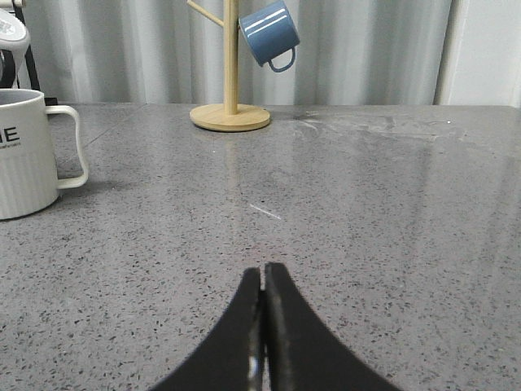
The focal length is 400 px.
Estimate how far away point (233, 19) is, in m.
0.571
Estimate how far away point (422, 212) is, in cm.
36.0
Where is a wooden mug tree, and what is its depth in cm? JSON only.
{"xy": [229, 116], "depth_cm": 62.0}
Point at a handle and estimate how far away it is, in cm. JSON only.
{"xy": [71, 182], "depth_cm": 37.8}
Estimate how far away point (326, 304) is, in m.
0.247
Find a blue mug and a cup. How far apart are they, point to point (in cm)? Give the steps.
Blue mug: pixel (269, 30), depth ~ 55.3 cm
Cup: pixel (29, 182), depth ~ 34.0 cm
Difference across the image ~ 29.5 cm
Depth difference = 55.3 - 34.0 = 21.3 cm
Total distance = sqrt(difference across the image**2 + depth difference**2) = sqrt(29.5**2 + 21.3**2) = 36.4 cm
